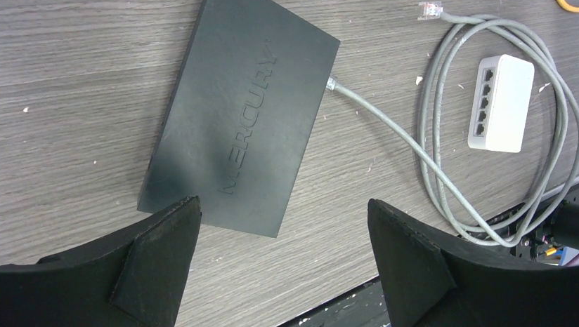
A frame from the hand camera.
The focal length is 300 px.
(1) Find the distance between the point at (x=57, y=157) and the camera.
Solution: approximately 183 mm
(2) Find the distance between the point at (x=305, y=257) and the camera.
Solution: approximately 273 mm
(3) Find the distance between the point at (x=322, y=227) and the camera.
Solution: approximately 276 mm
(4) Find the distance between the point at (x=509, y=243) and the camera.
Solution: approximately 337 mm
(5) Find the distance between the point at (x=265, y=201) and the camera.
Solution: approximately 221 mm
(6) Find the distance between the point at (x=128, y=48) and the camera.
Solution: approximately 191 mm
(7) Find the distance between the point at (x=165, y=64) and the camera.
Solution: approximately 202 mm
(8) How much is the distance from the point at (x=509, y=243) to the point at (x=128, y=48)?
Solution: approximately 412 mm
